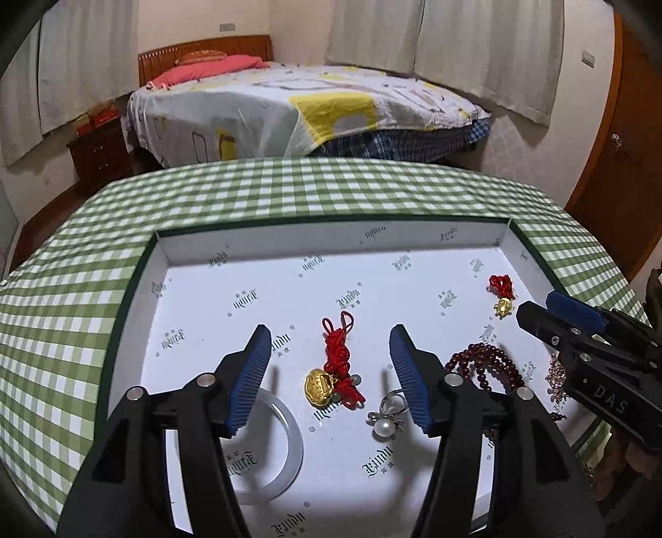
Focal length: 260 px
What depth would a depth sensor at the camera report for the surface at column 537, row 371?
1: 14 centimetres
2: 9 centimetres
1
Where along the depth axis is the surface at column 222, row 171, counting from the camera?
1: 69 centimetres
2: 34 centimetres
3: 138 centimetres
2
Report the depth value at the surface at column 509, row 304.
1: 17 centimetres
2: 6 centimetres
3: 10 centimetres
4: 29 centimetres
1
